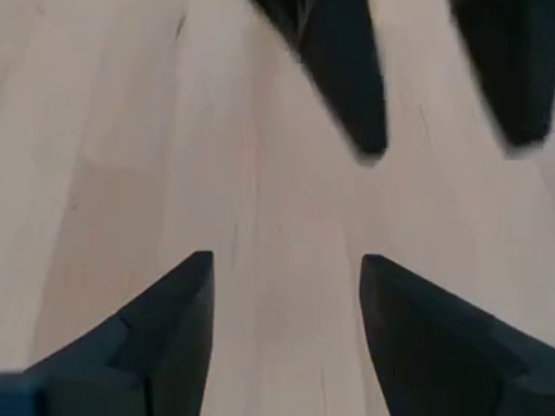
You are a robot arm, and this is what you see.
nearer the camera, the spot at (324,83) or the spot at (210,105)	spot at (324,83)
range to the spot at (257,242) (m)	0.240
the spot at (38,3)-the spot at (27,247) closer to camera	spot at (27,247)
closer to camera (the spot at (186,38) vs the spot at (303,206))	spot at (303,206)
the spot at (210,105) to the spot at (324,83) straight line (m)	0.179
